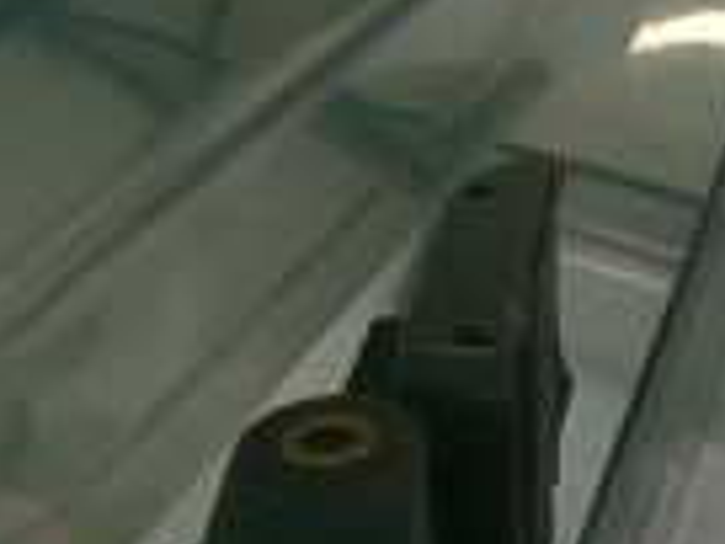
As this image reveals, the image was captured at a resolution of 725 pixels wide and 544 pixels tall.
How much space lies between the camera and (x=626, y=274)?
0.149 metres

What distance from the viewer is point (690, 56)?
0.486ft

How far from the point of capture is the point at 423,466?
0.070 metres

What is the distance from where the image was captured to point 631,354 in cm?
14.7

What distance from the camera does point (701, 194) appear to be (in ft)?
0.473

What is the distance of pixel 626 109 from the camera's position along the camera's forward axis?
0.152 m

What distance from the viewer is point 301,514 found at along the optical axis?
6.7 cm

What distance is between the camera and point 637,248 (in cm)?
14.8

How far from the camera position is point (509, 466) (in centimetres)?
7.5

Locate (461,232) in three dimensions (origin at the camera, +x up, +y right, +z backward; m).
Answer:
(0.003, 0.008, -0.090)
